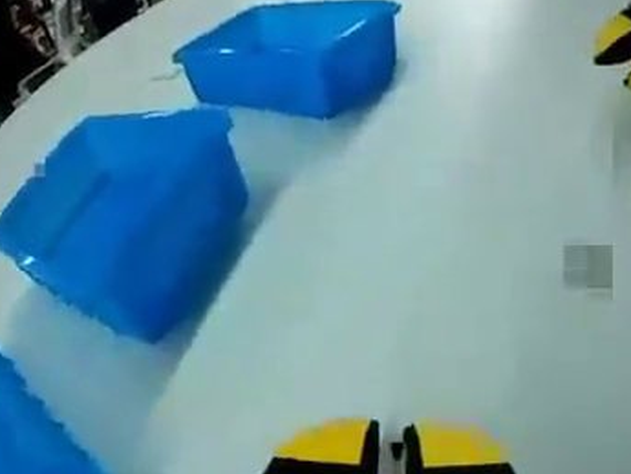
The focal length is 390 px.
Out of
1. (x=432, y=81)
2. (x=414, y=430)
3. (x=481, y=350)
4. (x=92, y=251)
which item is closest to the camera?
(x=414, y=430)

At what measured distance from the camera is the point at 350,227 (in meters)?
0.195

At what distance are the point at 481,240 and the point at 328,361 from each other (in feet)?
0.300

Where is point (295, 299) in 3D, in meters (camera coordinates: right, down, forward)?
(-0.009, 0.028, 0.176)

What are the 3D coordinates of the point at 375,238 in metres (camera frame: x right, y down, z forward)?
(0.030, 0.001, 0.188)

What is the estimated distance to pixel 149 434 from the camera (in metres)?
0.148

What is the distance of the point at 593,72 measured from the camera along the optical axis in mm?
254

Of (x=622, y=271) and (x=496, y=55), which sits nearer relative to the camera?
(x=622, y=271)

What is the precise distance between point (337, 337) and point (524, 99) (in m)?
0.217

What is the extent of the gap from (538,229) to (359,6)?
9.51 inches

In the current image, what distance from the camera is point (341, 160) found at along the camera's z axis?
232mm

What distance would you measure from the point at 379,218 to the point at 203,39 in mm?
253

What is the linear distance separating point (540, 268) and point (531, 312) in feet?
0.079

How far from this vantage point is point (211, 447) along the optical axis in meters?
0.139

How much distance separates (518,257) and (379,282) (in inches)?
2.62

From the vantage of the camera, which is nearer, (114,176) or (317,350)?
(317,350)

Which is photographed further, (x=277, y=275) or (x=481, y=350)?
(x=277, y=275)

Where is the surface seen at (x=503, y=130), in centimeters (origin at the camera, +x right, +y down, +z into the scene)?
(11.9, -7.0, 22.1)

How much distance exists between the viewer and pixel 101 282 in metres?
0.142

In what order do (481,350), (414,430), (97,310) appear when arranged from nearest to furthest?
(414,430) → (481,350) → (97,310)

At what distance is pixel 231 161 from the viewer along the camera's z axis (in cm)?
20.5

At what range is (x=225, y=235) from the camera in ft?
0.692

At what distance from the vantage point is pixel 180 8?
728 mm
